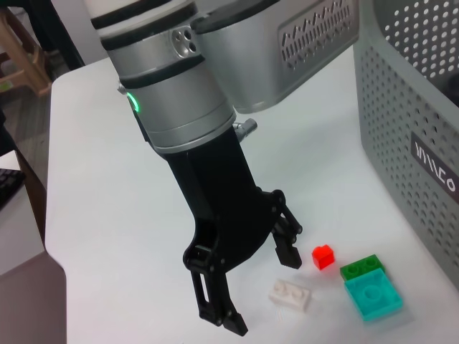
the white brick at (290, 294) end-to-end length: 0.033 metres.
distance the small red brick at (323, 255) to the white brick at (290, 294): 0.042 metres.
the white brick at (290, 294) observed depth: 0.362 metres.
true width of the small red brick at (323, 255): 0.018 metres.
